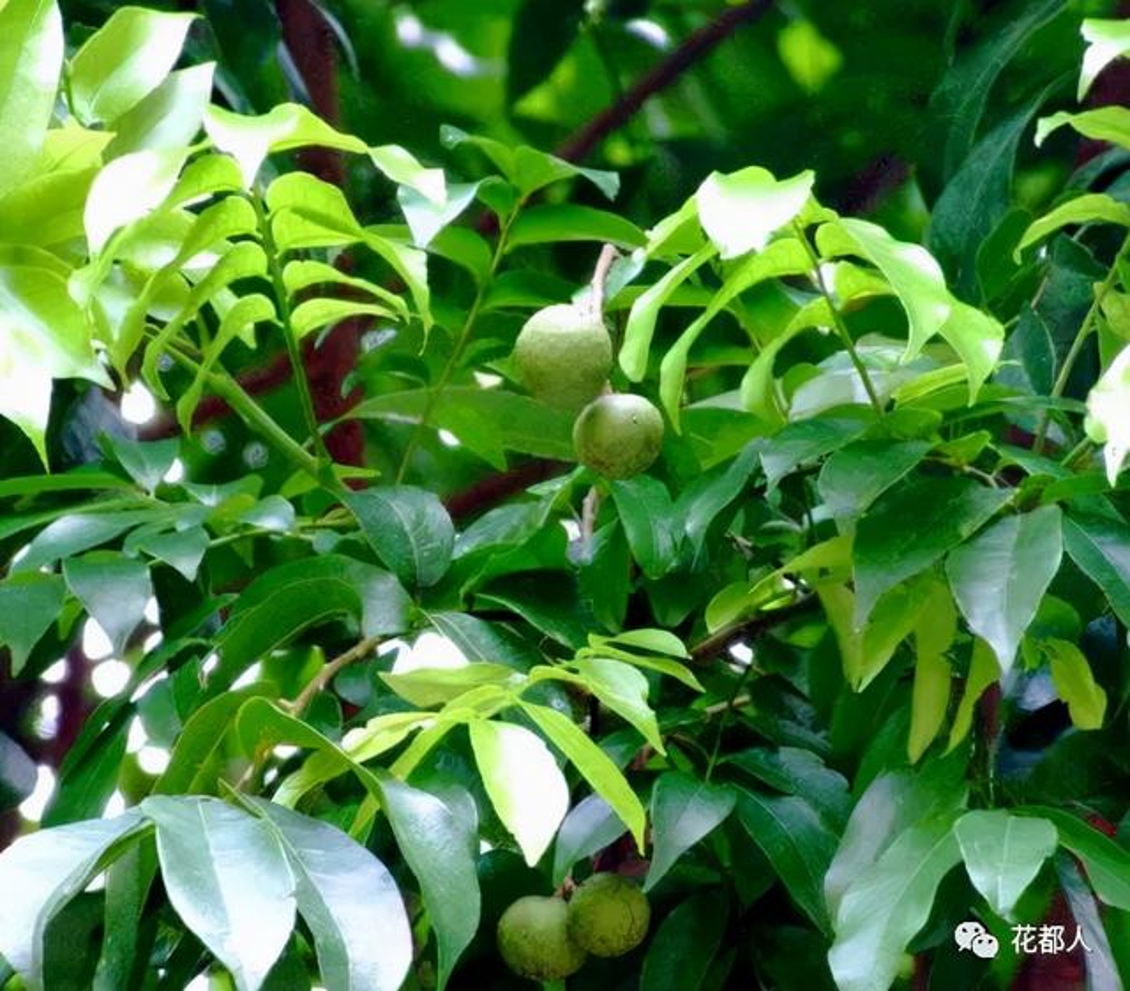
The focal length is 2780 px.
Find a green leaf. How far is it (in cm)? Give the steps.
Position in the image: (481, 419)
Opposite edges: (361, 403), (571, 437)
Span in pixels = √((571 - 361)² + (437 - 403)²) = 213 px
Actual span ≈ 6.6 cm
Distance from the camera = focal length · actual span / span in pixels = 2780 · 6.6 / 213 = 86.1 cm
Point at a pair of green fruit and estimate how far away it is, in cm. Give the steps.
Position in the image: (580, 385)
Opposite edges: (537, 311), (641, 470)
Span in pixels = √((641 - 537)² + (470 - 311)²) = 190 px
Actual span ≈ 5.1 cm
Distance from the camera = focal length · actual span / span in pixels = 2780 · 5.1 / 190 = 74.6 cm
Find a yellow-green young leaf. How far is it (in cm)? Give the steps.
Position in the image: (730, 290)
Opposite edges: (659, 393), (790, 239)
Span in pixels = √((790 - 659)² + (393 - 239)²) = 202 px
Actual span ≈ 5.3 cm
Distance from the camera = focal length · actual span / span in pixels = 2780 · 5.3 / 202 = 72.9 cm
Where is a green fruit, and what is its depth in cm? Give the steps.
Position in the image: (564, 355)
Opposite edges: (564, 408), (565, 304)
Span in pixels = √((565 - 564)² + (408 - 304)²) = 104 px
Actual span ≈ 2.8 cm
Distance from the camera = focal length · actual span / span in pixels = 2780 · 2.8 / 104 = 74.8 cm
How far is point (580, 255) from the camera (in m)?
1.12
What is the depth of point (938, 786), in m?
0.73
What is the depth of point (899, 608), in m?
0.74
